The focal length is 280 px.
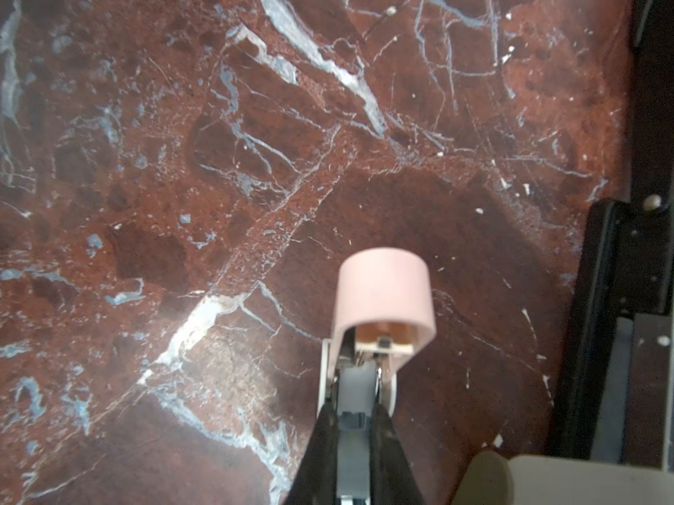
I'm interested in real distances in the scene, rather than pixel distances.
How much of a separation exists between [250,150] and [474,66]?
11.3 centimetres

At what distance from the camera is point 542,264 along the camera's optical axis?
13.0 centimetres

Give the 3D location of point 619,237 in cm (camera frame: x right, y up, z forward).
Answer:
(12.4, 0.6, 11.9)

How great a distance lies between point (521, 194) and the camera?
132mm

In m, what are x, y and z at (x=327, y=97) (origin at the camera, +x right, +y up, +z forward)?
(-0.004, 0.067, 0.132)

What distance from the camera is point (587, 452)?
0.384ft

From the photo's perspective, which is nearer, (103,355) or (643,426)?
(643,426)

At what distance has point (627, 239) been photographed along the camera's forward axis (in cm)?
11.6

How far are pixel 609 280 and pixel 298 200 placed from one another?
14.1cm

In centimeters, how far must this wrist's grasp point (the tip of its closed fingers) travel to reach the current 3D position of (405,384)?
4.1

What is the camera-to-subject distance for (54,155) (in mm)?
127

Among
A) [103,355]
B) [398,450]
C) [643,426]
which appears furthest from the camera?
[103,355]

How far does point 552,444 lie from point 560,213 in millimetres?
98

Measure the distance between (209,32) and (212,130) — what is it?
0.043 m

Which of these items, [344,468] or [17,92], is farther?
[17,92]

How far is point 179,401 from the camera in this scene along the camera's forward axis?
12.2cm

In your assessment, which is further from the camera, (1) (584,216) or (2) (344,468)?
(1) (584,216)

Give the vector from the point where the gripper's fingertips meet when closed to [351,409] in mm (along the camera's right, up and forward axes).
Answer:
(2, -1, 6)

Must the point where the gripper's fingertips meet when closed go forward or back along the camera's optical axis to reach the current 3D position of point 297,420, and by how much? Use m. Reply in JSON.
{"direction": "forward", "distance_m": 0.029}

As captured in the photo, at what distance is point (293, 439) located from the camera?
4.82 inches

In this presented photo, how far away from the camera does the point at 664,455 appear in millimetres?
92

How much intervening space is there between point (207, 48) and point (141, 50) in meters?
0.028

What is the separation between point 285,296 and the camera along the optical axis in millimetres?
126

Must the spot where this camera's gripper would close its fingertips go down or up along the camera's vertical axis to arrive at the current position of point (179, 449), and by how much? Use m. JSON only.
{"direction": "down", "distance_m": 0.026}

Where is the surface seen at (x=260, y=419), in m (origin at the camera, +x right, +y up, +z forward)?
(-0.032, -0.067, 0.123)

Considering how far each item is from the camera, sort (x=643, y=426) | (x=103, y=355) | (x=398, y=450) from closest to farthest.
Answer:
(x=398, y=450)
(x=643, y=426)
(x=103, y=355)

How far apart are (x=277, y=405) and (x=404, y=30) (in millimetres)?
171
